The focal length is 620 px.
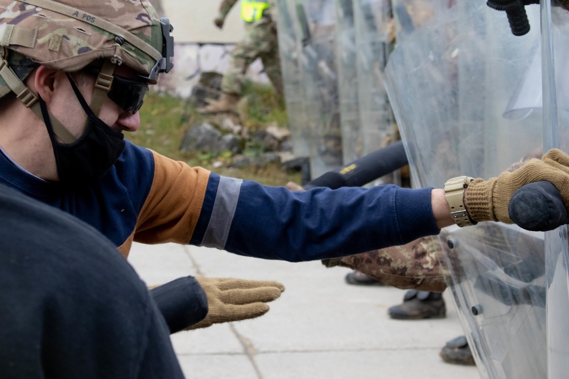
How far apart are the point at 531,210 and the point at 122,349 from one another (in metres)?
0.87

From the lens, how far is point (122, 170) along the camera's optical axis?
178 centimetres

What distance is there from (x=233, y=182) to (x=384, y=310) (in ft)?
7.66

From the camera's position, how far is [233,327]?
3.72 metres

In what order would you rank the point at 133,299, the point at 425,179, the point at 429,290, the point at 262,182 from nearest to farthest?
the point at 133,299 → the point at 425,179 → the point at 429,290 → the point at 262,182

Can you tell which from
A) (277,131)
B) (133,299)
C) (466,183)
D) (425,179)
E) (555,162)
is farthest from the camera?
(277,131)

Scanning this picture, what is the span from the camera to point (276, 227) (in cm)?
181

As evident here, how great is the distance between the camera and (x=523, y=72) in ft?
5.64

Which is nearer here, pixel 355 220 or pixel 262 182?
pixel 355 220

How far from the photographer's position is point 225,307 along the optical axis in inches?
64.0

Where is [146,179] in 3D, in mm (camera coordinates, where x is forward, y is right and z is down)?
(1806, -401, -30)

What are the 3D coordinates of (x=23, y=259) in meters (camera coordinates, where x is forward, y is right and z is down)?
(0.66, -0.28, 0.08)

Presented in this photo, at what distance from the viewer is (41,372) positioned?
2.18ft

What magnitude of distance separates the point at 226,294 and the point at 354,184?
1011mm

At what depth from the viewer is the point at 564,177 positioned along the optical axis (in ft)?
4.23

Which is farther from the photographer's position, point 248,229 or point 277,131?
point 277,131

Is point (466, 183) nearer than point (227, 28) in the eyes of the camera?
Yes

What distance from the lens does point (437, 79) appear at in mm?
2027

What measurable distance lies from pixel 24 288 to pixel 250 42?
8759mm

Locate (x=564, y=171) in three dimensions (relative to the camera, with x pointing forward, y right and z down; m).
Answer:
(1.32, 0.59, -0.04)

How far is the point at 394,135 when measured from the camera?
4.47 m

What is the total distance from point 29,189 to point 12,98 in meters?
0.23

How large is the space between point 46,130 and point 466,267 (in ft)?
4.25
